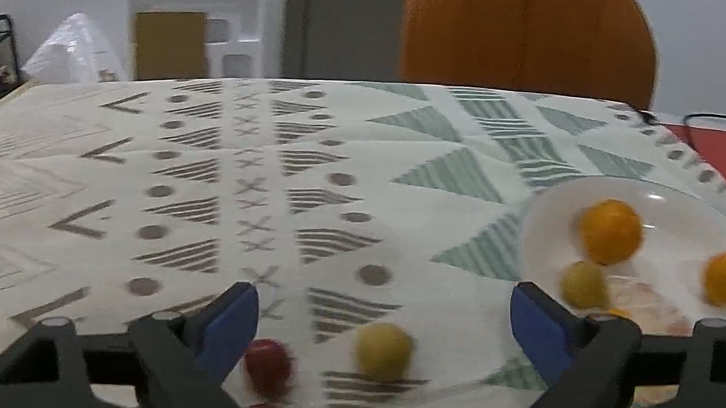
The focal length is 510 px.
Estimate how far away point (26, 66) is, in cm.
126.4
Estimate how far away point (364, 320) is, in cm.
25.1
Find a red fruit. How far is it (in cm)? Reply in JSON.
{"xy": [268, 363], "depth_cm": 20.3}
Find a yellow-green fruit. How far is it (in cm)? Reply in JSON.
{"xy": [382, 347], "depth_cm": 21.6}
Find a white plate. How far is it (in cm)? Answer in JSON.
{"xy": [686, 230], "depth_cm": 31.4}
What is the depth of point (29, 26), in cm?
140.3
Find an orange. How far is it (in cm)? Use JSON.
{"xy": [610, 227], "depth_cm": 28.9}
